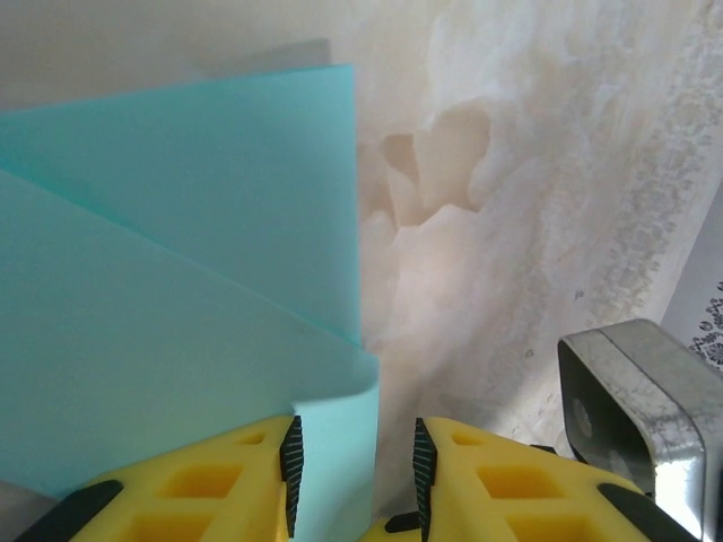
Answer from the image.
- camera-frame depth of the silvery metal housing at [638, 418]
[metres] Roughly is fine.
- The silvery metal housing at [638, 418] sits about 0.09 metres away.
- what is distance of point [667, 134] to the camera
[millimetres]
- That's 245 millimetres.
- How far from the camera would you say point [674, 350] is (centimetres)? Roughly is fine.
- I'd estimate 10 centimetres.
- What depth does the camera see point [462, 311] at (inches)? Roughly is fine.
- It's roughly 5 inches from the lens.
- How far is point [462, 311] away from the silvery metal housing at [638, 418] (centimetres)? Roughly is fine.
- approx 6 centimetres
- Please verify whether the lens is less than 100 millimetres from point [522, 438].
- Nope.
